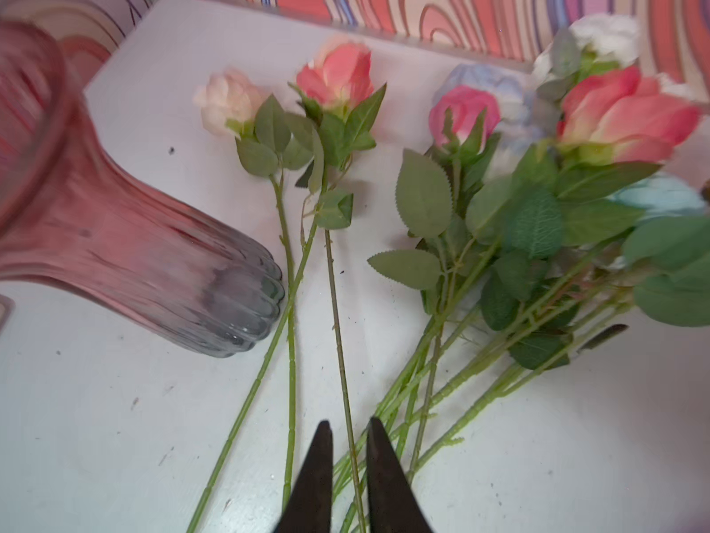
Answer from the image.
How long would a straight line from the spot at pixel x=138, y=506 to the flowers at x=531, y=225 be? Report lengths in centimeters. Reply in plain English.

My estimate is 37.4 centimetres.

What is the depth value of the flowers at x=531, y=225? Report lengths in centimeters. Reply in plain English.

It's roughly 21.2 centimetres from the lens.

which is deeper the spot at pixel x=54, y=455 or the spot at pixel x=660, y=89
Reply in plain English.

The spot at pixel x=54, y=455 is the farther one.

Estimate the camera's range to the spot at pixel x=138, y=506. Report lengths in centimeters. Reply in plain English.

Approximately 24.3 centimetres.

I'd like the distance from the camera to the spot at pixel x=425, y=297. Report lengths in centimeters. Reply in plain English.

It's roughly 25.5 centimetres from the lens.

